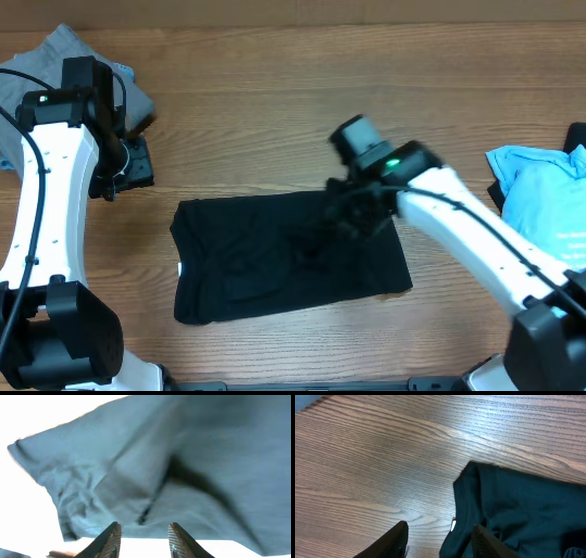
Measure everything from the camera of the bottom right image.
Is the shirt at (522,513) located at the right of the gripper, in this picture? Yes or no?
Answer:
Yes.
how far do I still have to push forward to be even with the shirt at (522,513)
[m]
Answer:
Something like 0.14 m.
